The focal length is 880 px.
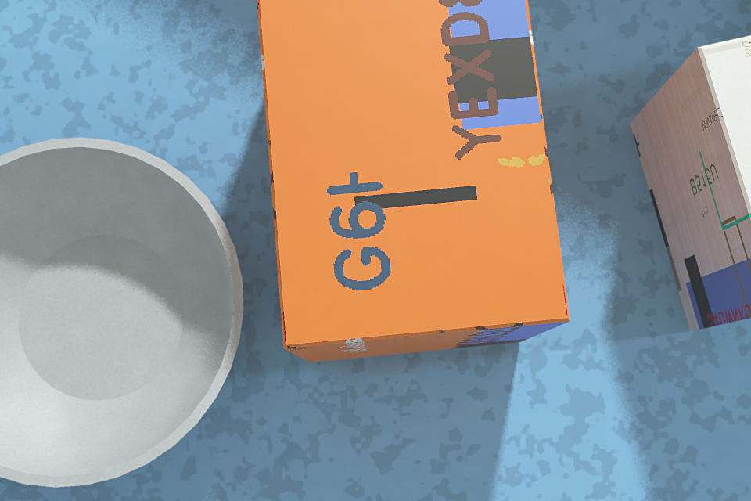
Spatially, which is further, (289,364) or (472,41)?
(289,364)

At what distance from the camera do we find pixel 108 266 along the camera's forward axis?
29.4 cm

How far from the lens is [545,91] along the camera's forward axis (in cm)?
30.8

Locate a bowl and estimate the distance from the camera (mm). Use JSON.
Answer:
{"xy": [107, 310], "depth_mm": 292}

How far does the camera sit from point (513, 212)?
0.219 metres

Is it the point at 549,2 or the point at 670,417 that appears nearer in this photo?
the point at 670,417

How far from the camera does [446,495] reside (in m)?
0.285

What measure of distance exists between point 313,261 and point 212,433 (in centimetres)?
9.9

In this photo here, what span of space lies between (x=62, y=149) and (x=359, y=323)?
11.8 centimetres

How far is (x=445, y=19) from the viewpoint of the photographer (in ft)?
0.746

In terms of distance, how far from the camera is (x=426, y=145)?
8.73 inches

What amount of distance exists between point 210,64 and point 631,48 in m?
0.149

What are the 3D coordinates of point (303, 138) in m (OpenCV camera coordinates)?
(-0.018, -0.028, 0.222)

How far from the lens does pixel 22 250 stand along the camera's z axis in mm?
291

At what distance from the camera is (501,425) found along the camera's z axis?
28.8 centimetres

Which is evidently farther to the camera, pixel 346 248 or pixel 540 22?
pixel 540 22

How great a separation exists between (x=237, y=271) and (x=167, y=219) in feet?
0.134

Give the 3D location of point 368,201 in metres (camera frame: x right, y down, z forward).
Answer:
(-0.002, -0.012, 0.220)
